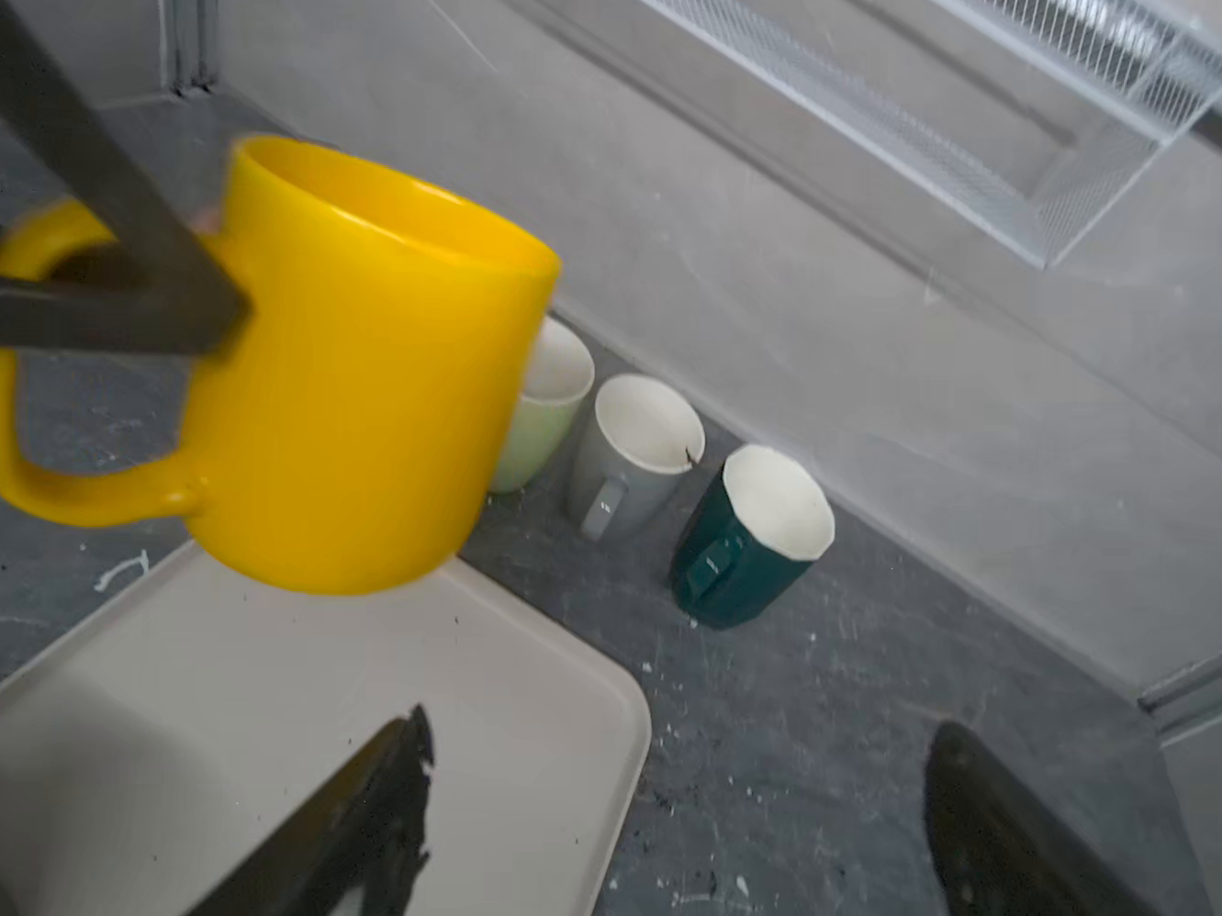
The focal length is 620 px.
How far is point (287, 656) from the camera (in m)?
0.322
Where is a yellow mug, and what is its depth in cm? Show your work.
Pixel: (324, 476)
Edge pixels: (195, 537), (321, 147)
Size in pixels = √((321 − 195)² + (537 − 147)²) = 410 px
Actual size ≈ 10.3 cm
Distance = focal length × actual size / size in pixels = 620 × 10.3 / 410 = 15.6 cm
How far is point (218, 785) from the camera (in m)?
0.278
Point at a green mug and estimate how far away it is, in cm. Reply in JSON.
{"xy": [544, 427], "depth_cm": 39.6}
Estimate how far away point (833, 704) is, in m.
0.452
